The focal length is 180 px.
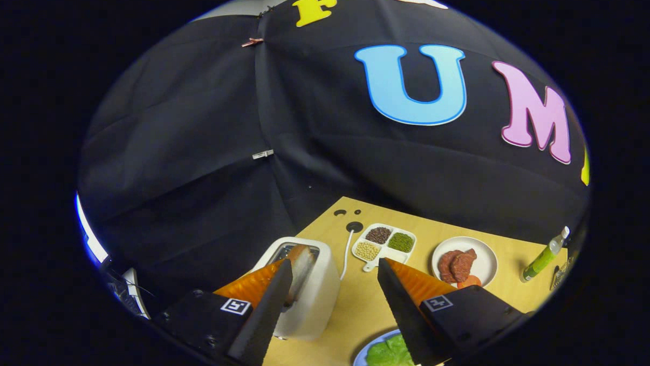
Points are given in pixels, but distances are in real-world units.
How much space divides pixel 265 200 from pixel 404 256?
0.69 metres

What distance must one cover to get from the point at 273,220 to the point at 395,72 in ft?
3.00

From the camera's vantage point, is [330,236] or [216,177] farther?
[216,177]

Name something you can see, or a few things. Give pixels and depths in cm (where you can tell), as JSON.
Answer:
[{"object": "blue plate", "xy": [360, 365]}, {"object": "toaster", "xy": [316, 300], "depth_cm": 19.8}, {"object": "bread slice", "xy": [300, 265]}]

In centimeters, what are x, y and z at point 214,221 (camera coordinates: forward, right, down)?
(66.3, -49.5, 18.3)

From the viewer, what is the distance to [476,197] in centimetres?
40.6

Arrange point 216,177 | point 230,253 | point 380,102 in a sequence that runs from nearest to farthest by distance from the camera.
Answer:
1. point 380,102
2. point 216,177
3. point 230,253

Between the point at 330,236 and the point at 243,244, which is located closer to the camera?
the point at 330,236

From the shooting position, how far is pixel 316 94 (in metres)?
0.60

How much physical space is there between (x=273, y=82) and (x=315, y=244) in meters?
0.79

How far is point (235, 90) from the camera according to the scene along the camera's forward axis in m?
0.61

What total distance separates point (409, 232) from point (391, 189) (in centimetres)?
21.3

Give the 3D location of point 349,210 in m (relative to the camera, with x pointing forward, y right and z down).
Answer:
(0.651, 0.090, 0.119)

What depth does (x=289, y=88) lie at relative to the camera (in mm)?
651

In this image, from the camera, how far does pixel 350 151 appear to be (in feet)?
2.12

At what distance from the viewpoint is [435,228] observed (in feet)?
1.54

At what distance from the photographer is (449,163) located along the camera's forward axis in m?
0.43

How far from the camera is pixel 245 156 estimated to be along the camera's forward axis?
2.407ft
